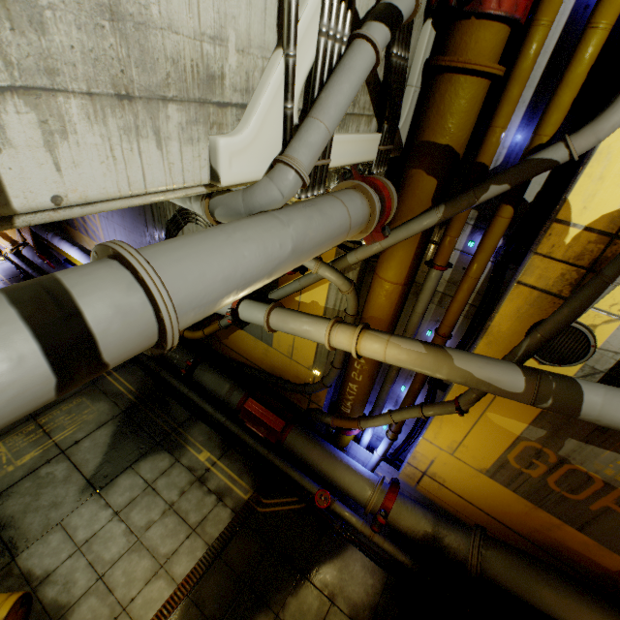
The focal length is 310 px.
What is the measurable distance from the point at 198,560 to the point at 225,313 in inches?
196

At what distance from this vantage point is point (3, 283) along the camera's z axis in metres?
12.2

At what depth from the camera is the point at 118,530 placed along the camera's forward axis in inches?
251

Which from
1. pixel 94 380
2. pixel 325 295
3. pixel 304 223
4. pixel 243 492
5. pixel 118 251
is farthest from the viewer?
pixel 94 380

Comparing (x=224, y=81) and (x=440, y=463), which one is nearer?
(x=224, y=81)

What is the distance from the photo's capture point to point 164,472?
742cm

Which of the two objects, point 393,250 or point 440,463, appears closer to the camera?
point 393,250

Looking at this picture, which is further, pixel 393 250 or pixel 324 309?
pixel 324 309

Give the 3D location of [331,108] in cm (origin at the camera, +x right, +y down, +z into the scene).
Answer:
(17, -153, 236)

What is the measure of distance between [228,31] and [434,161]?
3.36m

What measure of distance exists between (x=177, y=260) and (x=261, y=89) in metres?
1.38

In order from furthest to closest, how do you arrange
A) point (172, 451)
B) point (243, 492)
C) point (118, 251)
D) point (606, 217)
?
point (172, 451) → point (243, 492) → point (606, 217) → point (118, 251)

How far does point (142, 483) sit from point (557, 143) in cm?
959

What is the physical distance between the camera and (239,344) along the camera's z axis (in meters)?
9.41

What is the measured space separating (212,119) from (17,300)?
149cm

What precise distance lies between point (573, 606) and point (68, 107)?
8.77 m

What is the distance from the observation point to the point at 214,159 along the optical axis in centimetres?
204

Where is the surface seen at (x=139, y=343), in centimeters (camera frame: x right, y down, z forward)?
(-82, 16, 150)

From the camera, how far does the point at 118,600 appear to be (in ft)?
18.3

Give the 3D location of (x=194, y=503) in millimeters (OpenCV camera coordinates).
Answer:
(-2605, 4349, 6977)

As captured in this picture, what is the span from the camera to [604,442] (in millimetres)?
4852

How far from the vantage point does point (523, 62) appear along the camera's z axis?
363 centimetres

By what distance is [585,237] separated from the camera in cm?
395
